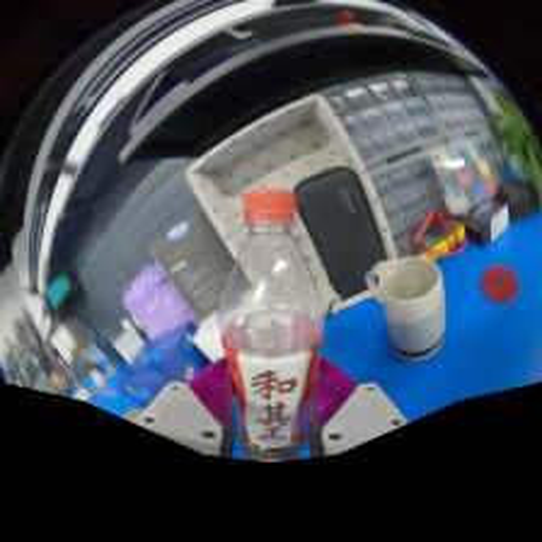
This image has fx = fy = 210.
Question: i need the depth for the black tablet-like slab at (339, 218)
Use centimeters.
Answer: It's roughly 39.3 cm from the lens.

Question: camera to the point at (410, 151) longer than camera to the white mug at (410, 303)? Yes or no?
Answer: Yes.

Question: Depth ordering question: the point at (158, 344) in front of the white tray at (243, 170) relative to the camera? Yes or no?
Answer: No.

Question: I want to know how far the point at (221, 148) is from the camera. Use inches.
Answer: Roughly 14.0 in from the viewpoint.

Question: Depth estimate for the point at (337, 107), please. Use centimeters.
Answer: It's about 37.5 cm away.

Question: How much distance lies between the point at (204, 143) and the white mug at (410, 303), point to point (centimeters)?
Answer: The distance is about 68.4 cm.

